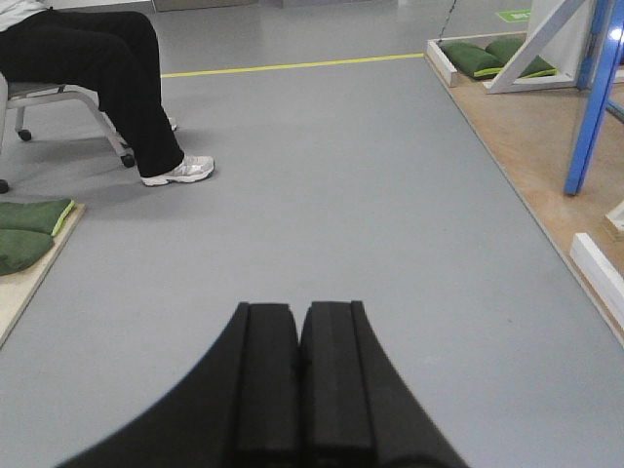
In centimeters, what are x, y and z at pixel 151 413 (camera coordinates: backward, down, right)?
(-9.9, 4.1, -3.0)

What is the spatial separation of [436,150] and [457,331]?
927 millimetres

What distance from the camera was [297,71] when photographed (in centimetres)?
282.1

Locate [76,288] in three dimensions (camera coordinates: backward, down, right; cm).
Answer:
(-146.1, 22.5, -66.8)

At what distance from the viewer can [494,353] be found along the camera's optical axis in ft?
3.75

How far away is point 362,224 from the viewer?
159.0cm

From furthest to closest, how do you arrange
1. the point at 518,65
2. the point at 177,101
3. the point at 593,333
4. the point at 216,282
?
the point at 177,101
the point at 518,65
the point at 216,282
the point at 593,333

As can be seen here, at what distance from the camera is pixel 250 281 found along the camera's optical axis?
4.648ft

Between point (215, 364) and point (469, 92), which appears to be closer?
point (215, 364)

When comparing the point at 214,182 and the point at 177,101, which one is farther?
the point at 177,101

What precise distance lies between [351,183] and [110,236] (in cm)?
86.9

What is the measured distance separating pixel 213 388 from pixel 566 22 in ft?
8.66

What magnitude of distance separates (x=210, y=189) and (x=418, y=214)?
783 mm

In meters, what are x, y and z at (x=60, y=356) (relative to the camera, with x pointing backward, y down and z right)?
(-1.251, 0.368, -0.611)

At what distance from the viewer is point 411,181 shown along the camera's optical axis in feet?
5.81

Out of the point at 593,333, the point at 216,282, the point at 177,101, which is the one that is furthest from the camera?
the point at 177,101

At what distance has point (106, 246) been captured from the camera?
63.71 inches

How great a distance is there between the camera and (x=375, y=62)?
2.82m

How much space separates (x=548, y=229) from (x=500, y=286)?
29.5 cm

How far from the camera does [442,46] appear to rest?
272.6 centimetres

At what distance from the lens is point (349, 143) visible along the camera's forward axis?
2.06 m

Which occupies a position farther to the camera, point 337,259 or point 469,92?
point 469,92

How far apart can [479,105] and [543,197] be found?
73.6cm
